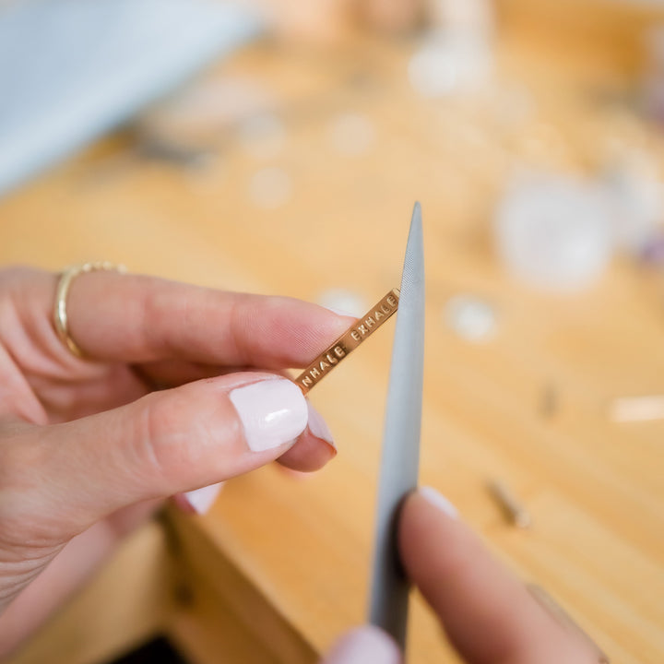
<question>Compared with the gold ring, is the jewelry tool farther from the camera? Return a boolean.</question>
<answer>False</answer>
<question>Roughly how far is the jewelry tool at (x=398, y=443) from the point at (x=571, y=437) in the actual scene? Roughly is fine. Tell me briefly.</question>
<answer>About 7 cm, straight-line.</answer>
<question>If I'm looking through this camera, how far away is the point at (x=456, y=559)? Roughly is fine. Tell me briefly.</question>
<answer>18 cm or so.</answer>
